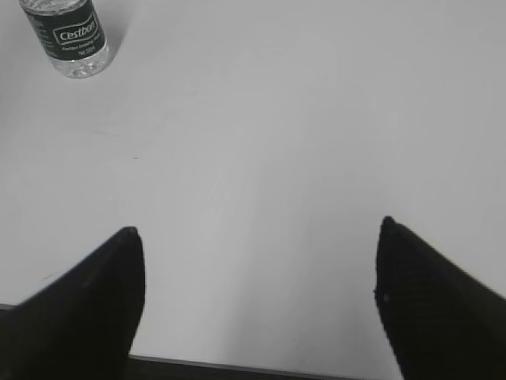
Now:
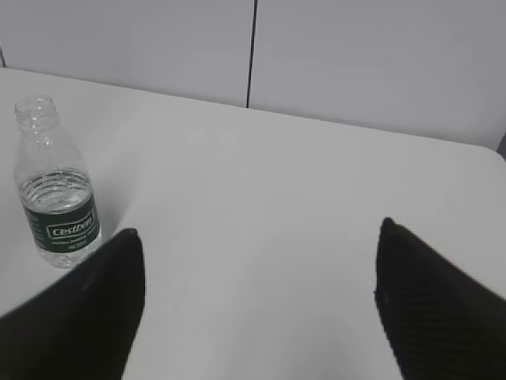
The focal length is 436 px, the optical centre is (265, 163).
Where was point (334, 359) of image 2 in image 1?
[341, 131]
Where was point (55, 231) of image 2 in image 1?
[62, 35]
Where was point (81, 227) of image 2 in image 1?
[86, 30]
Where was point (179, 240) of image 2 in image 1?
[185, 49]
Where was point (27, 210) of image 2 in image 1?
[30, 15]
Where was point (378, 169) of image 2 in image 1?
out of view
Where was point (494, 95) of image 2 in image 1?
out of view
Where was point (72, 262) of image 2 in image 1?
[86, 72]
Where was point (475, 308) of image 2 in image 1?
on the gripper
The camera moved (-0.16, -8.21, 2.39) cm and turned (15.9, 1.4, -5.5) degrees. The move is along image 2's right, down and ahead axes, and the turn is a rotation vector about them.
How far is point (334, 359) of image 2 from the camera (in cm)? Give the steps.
In image 1: (341, 131)
Lens distortion: small
With the camera's turn undone = (341, 131) rotated by (-15.9, -1.4, 5.5) degrees = (328, 260)
Shift in y = 260 − 359 = -99 px
Pixels from centre = 260 − 163 = 97 px
Depth = (focal length × move down − pixels from centre × move ahead) / shift = (436 × (-8.21) − 97 × 2.39) / (-99) = (-3579.56 − 231.83) / (-99) = -3811.39 / (-99) = 38.5 cm
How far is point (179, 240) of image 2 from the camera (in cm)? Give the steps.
In image 1: (185, 49)
Lens distortion: small
With the camera's turn undone = (185, 49) rotated by (-15.9, -1.4, 5.5) degrees = (182, 165)
Shift in y = 165 − 240 = -75 px
Pixels from centre = 165 − 163 = 2 px
Depth = (focal length × move down − pixels from centre × move ahead) / shift = (436 × (-8.21) − 2 × 2.39) / (-75) = (-3579.56 − 4.78) / (-75) = -3584.34 / (-75) = 47.8 cm
